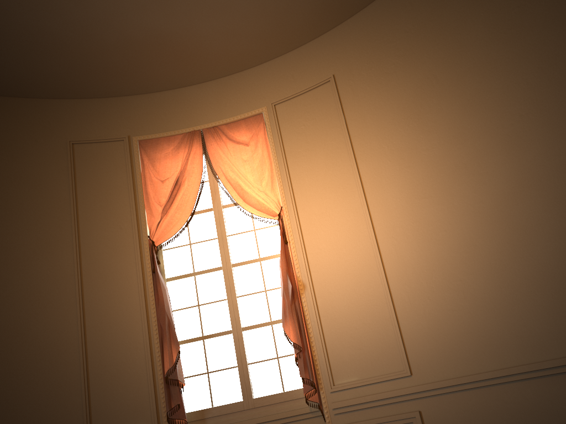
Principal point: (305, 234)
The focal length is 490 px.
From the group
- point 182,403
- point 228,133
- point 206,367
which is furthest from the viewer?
point 228,133

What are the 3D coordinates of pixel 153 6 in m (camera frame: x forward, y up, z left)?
(4.08, 1.90, 1.27)

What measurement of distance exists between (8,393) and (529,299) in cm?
401

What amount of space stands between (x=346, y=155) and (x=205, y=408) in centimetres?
260

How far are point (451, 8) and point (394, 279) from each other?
2.24m

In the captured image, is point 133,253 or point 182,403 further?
point 133,253

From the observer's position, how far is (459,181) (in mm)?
3805

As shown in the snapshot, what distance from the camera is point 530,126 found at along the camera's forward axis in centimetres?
342

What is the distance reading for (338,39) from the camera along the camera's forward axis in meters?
4.72

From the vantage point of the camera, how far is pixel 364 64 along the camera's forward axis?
451cm

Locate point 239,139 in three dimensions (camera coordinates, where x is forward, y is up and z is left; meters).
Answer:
(4.89, 0.95, 0.66)

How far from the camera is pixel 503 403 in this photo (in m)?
3.43

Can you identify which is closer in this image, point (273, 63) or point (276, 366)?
point (276, 366)

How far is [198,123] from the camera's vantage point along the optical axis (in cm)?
501

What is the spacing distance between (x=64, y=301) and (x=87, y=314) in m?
0.23

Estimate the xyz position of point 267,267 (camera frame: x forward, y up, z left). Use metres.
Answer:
(4.72, -0.32, 0.37)

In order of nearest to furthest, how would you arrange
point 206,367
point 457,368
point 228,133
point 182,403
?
point 457,368 < point 182,403 < point 206,367 < point 228,133

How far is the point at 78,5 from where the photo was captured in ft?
12.9

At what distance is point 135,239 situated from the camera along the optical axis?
4.59m

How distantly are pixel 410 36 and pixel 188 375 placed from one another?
11.8 ft

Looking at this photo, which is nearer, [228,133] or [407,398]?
[407,398]

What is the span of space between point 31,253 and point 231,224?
5.89ft

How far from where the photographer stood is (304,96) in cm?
478
